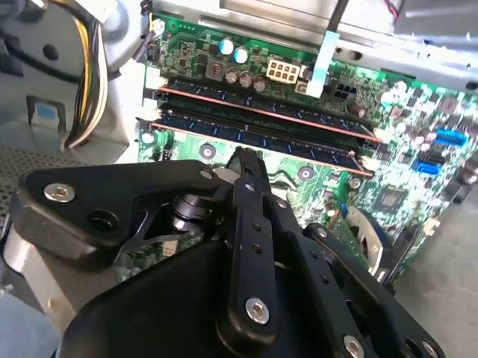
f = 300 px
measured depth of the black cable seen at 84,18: 17.4 cm.
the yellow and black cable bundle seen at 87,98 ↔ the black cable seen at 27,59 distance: 5.0 cm.
